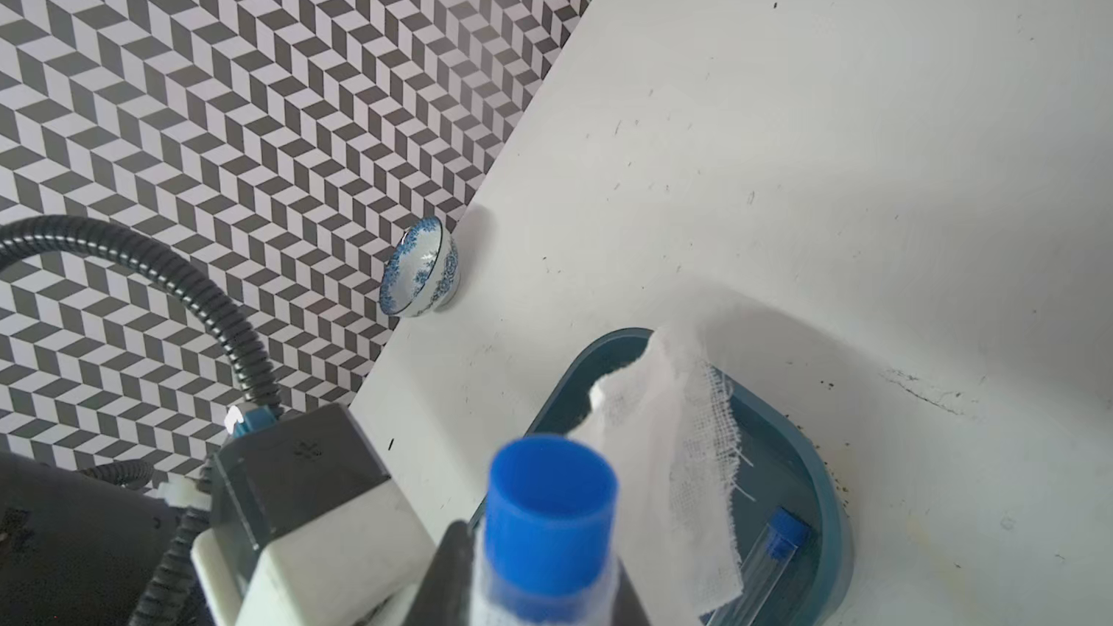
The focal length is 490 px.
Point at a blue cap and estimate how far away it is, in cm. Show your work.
Pixel: (549, 515)
Opposite edges: (486, 509), (612, 522)
Apparent size = √((612 - 486)² + (522 - 509)²) = 127 px
Actual size ≈ 1.6 cm
Distance from the camera = focal length · actual size / apparent size = 490 · 1.6 / 127 = 6.2 cm
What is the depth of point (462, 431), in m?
0.45
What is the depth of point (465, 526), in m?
0.08
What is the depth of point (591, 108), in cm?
53.3
